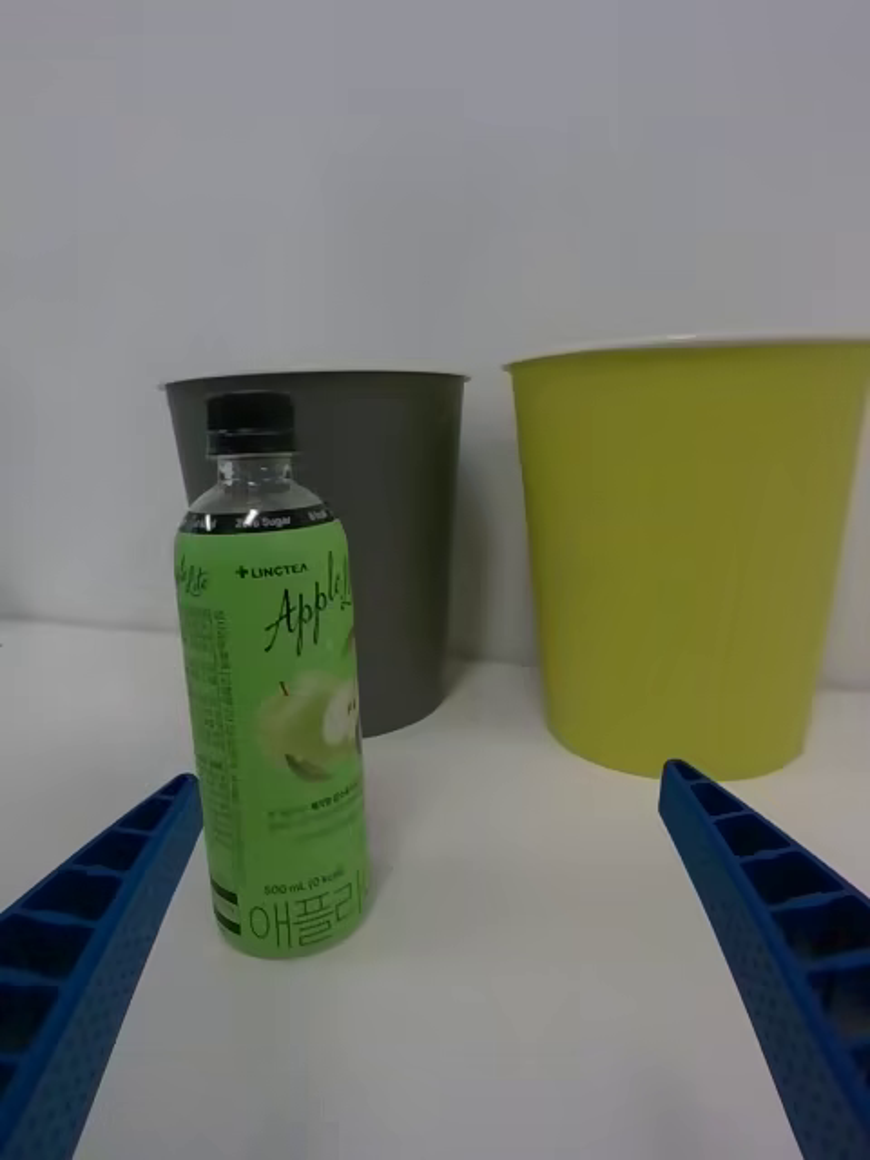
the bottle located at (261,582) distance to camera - 233 mm
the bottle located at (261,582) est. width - 60 mm
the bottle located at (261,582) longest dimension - 205 mm
